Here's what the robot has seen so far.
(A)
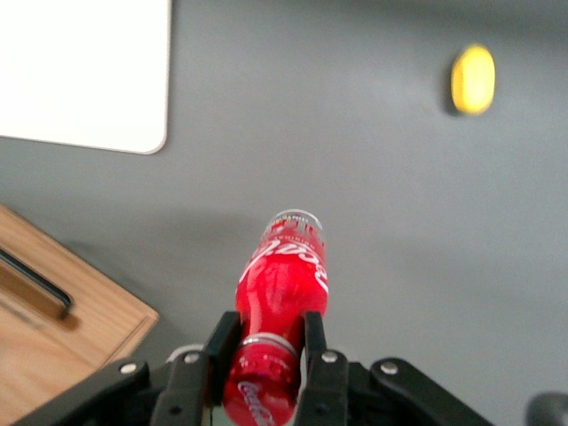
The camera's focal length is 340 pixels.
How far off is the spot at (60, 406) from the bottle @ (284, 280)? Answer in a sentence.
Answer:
The estimated distance from the spot at (60, 406) to the bottle @ (284, 280) is 91 millimetres.
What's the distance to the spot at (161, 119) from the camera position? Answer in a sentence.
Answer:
The estimated depth of the spot at (161, 119) from the camera is 530 millimetres.
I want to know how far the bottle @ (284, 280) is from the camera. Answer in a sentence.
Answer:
The bottle @ (284, 280) appears at a camera distance of 156 millimetres.
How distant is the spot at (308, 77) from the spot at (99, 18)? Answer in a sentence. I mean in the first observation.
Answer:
The segment joining the spot at (99, 18) and the spot at (308, 77) has a length of 321 millimetres.
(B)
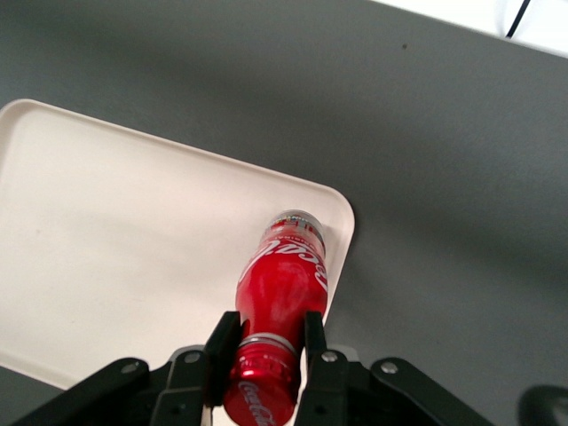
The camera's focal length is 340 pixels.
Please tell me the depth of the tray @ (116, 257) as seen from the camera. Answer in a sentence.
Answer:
The distance from the camera to the tray @ (116, 257) is 341 millimetres.
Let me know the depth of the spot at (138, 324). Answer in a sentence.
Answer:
The camera sees the spot at (138, 324) at a depth of 337 millimetres.
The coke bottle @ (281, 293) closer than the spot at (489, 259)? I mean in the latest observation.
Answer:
yes
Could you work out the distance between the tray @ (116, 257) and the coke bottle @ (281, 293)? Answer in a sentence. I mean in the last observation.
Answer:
distance from the tray @ (116, 257) to the coke bottle @ (281, 293) is roughly 253 millimetres
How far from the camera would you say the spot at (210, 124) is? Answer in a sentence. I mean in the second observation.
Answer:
Along the camera's viewing axis, the spot at (210, 124) is 337 millimetres out.
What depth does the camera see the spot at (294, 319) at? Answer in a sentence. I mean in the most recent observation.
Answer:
The spot at (294, 319) is at a depth of 145 millimetres.
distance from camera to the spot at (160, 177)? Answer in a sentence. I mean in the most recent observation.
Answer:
The z-distance from the camera to the spot at (160, 177) is 340 millimetres.
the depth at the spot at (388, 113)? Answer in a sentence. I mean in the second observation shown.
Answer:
The distance from the camera to the spot at (388, 113) is 325 millimetres.
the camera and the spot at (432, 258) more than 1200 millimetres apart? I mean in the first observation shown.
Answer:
no
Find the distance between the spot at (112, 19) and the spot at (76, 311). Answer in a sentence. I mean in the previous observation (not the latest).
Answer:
The distance separating the spot at (112, 19) and the spot at (76, 311) is roughly 437 millimetres.
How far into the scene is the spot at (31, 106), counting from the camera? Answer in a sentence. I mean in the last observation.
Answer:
The z-distance from the camera to the spot at (31, 106) is 351 millimetres.
